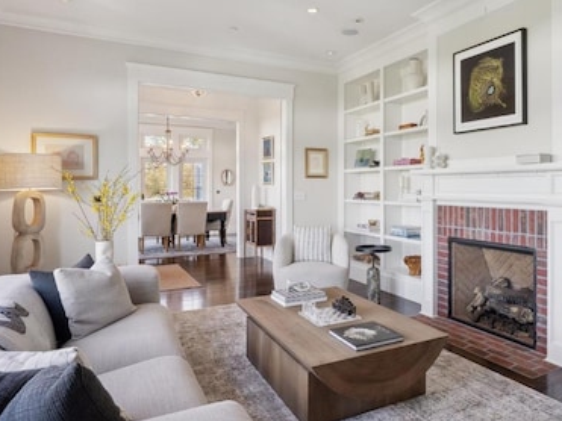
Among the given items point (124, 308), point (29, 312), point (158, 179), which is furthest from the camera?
point (158, 179)

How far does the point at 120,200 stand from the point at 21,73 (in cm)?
157

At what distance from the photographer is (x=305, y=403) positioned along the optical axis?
2299mm

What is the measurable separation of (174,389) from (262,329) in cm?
91

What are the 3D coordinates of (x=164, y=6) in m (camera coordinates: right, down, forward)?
(-1.07, -1.93, 4.29)

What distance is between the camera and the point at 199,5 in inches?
166

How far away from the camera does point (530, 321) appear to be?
3221mm

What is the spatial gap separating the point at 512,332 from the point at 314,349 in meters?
2.00

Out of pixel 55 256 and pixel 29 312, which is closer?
pixel 29 312

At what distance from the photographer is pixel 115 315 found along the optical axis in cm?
274

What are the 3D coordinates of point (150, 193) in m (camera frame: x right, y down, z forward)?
(-3.32, -0.48, 12.21)

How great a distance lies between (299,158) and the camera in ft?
19.7

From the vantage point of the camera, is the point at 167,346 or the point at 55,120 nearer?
the point at 167,346

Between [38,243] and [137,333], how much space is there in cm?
258

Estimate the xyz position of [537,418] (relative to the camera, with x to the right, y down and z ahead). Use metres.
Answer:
(1.36, 1.10, 2.22)

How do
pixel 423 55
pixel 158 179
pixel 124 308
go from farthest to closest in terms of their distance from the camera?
pixel 158 179, pixel 423 55, pixel 124 308

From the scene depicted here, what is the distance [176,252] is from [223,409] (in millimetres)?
7361

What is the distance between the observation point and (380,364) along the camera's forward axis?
2.27 m

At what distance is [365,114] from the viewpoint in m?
5.90

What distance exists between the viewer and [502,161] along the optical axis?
337cm

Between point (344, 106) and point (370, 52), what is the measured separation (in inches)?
37.7

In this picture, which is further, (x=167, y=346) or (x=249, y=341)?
(x=249, y=341)

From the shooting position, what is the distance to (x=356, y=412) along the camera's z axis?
2.39 meters
